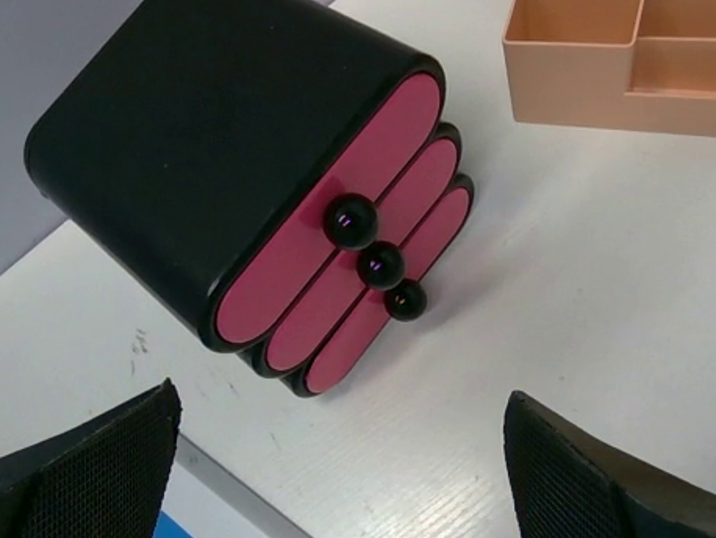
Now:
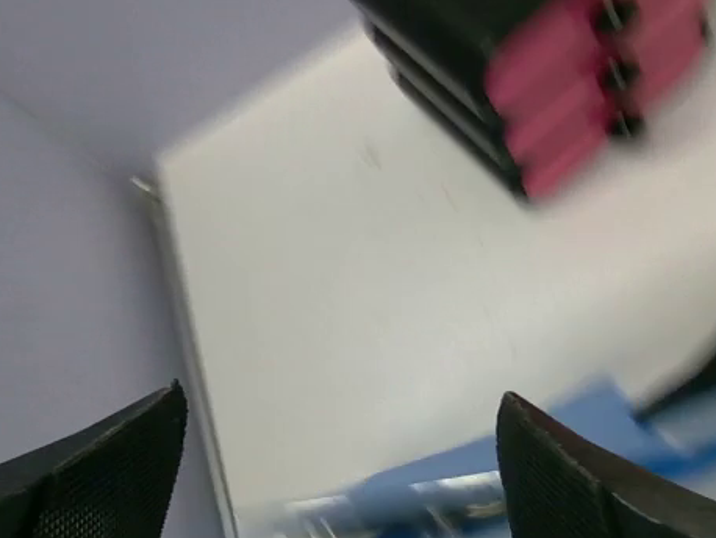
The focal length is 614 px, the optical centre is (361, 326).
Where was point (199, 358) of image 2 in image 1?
out of view
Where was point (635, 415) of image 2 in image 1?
moved
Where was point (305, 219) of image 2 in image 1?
hidden
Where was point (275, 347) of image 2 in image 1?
out of view
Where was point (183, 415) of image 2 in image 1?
on the gripper
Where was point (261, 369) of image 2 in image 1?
out of view
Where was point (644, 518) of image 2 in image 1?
on the gripper
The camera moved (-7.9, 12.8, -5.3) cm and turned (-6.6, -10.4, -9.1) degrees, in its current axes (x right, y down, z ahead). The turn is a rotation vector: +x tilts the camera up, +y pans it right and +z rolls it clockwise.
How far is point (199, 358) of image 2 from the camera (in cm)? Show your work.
Same point in image 1: out of view, so can't triangulate
Depth by eye: about 60.0 cm
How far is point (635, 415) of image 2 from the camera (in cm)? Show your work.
Same point in image 1: it moved, so can't triangulate
Depth by eye: about 22.4 cm
